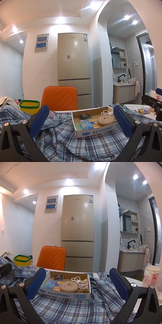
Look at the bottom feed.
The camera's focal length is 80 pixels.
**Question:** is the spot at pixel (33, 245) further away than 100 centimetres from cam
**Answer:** yes

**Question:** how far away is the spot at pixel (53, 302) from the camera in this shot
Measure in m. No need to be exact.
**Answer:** 0.21 metres

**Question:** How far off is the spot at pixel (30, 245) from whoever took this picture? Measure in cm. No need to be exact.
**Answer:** 295 centimetres

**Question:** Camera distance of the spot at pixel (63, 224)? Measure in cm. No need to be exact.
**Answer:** 118 centimetres

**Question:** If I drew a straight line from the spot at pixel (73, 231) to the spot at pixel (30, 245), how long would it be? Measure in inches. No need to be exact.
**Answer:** 112 inches

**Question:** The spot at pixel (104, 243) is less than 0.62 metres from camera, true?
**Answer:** no

